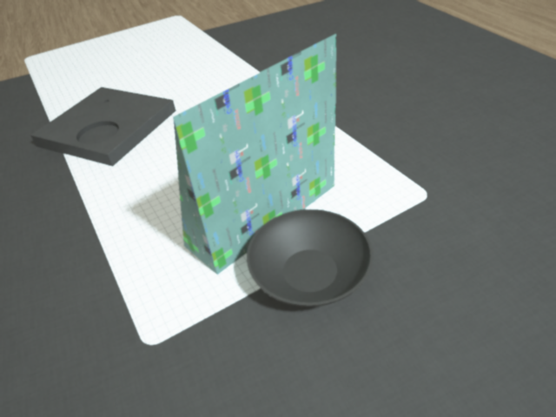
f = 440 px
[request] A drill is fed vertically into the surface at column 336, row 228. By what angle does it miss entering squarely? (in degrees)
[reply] Approximately 45°.
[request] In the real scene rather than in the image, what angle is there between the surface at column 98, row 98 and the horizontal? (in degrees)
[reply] Approximately 0°.
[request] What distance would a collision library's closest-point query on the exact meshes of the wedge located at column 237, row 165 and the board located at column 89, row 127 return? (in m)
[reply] Approximately 0.16 m.
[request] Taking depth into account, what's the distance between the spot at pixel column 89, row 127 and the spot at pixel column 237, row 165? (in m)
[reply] Approximately 0.29 m.
